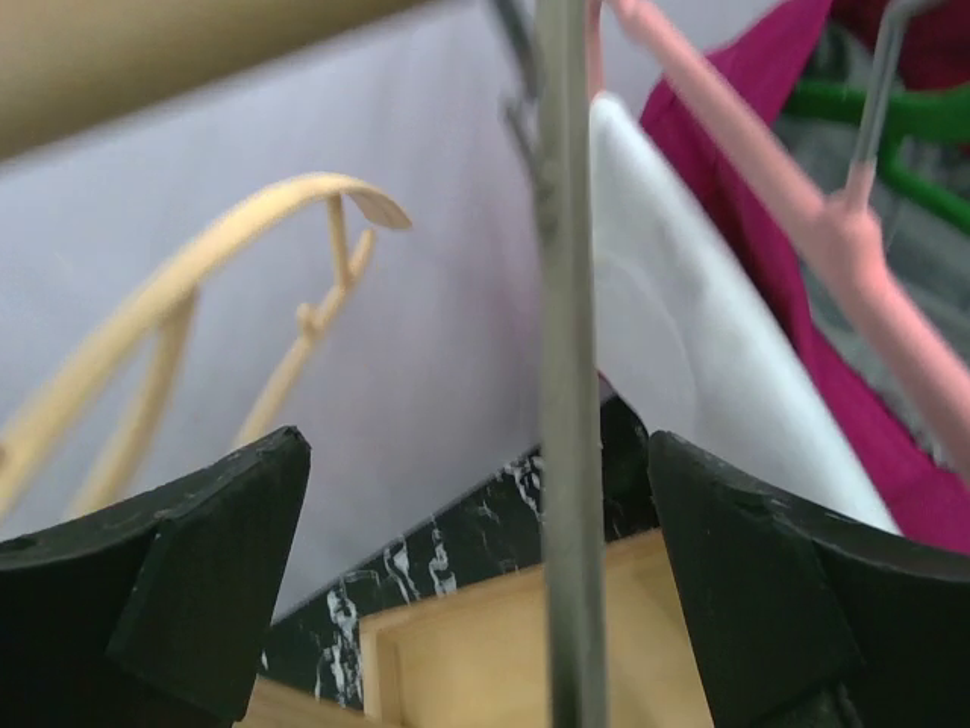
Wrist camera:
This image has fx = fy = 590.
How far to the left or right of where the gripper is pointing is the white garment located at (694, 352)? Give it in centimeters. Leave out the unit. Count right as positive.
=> 6.7
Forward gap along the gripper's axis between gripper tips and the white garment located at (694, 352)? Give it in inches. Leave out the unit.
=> 1.7
